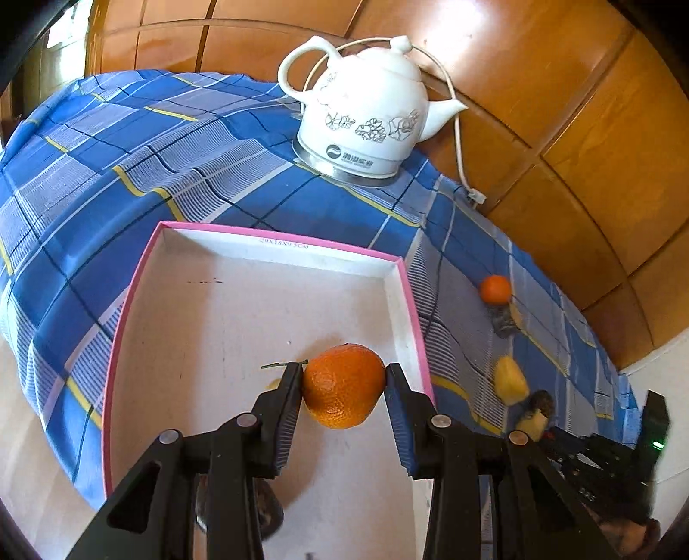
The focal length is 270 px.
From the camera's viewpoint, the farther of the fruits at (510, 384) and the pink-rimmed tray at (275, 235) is the fruits.
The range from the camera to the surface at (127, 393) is 10.6 cm.
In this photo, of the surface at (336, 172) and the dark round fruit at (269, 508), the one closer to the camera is the dark round fruit at (269, 508).
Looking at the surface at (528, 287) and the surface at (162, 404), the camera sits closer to the surface at (162, 404).
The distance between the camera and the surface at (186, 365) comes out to 13.6 cm.
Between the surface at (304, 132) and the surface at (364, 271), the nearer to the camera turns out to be the surface at (364, 271).
